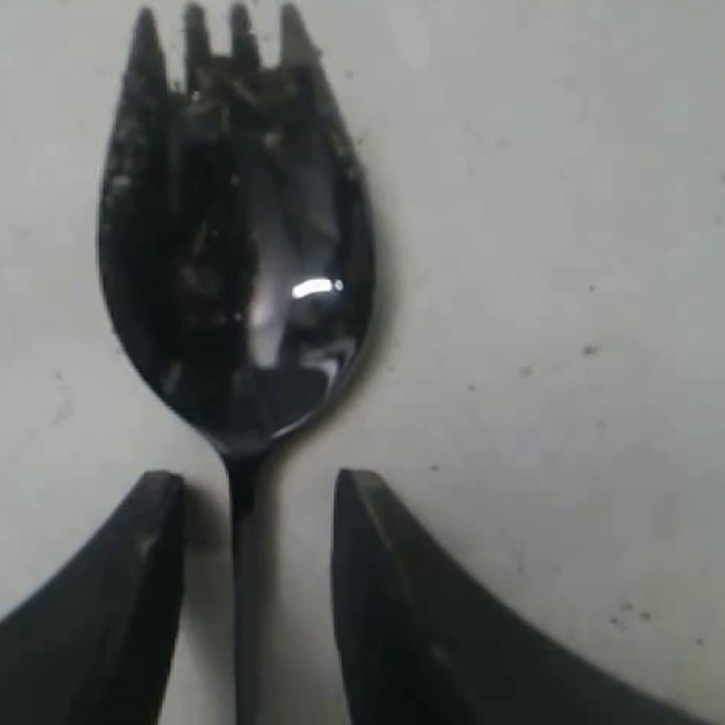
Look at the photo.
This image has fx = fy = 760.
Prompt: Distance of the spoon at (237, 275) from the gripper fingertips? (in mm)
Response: 41 mm.

